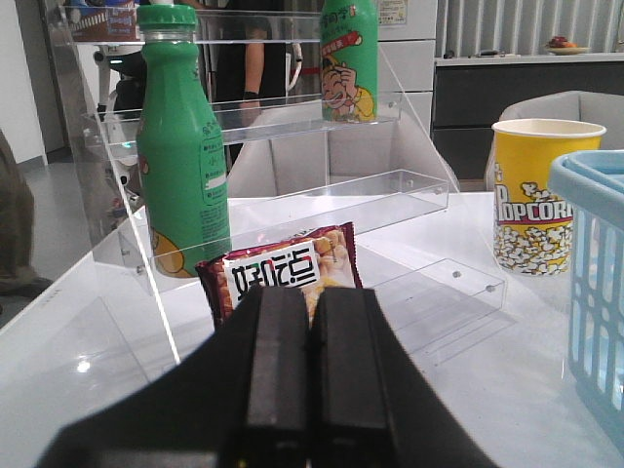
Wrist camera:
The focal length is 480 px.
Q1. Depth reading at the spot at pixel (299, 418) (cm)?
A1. 7.0 centimeters

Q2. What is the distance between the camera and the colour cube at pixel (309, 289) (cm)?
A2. not in frame

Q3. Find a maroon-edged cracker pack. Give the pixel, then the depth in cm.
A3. (283, 278), 37.4 centimeters

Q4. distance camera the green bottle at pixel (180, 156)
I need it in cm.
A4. 35.5 centimeters

